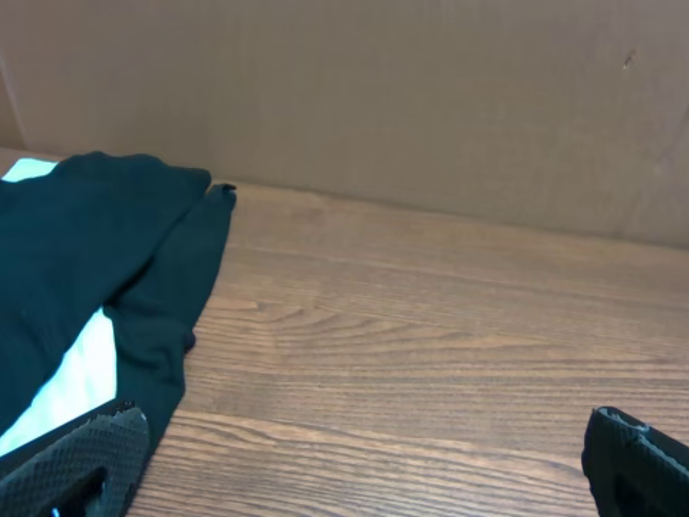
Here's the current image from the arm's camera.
Q: Check which of pixel x=108, y=332 and the brown cardboard wall at x=365, y=99 is farther from the camera.
A: the brown cardboard wall at x=365, y=99
Q: Work out how far pixel x=493, y=207 is from the camera's viewpoint.
A: 24.2 inches
Q: Can you estimate how far the brown cardboard wall at x=365, y=99 is from pixel x=108, y=332?
A: 14.9 inches
Q: Need to know the nearer one: pixel x=56, y=398 or pixel x=429, y=227.
A: pixel x=56, y=398
Q: what depth is pixel x=269, y=375 at
A: 13.1 inches
Q: Guess how far pixel x=2, y=94 is from the lens.
A: 23.4 inches
Q: What's the depth to pixel x=112, y=283?
A: 14.1 inches
